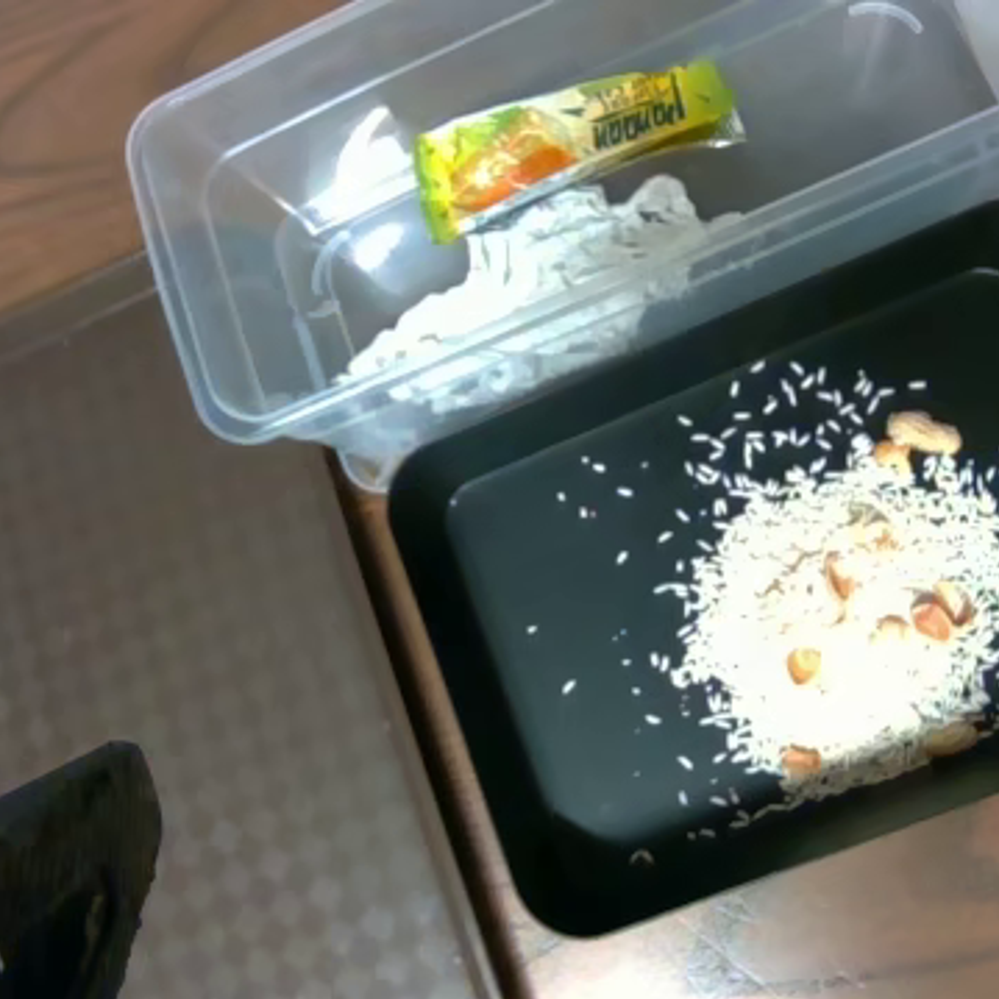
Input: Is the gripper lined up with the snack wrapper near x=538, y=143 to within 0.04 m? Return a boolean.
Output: false
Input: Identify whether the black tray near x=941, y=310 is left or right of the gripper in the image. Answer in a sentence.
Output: Horizontally, the black tray near x=941, y=310 is offset from the gripper to the right.
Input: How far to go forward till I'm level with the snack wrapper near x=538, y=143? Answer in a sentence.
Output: For the fingertips to be even with the snack wrapper near x=538, y=143, the arm must advance 32.1 cm.
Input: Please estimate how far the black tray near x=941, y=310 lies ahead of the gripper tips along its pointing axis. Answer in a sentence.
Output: The approach-axis offset between the TCP and the black tray near x=941, y=310 is 28.6 cm.
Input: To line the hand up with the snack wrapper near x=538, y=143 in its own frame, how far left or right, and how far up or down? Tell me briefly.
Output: You'd move 2.3 cm left and 5.0 cm up.
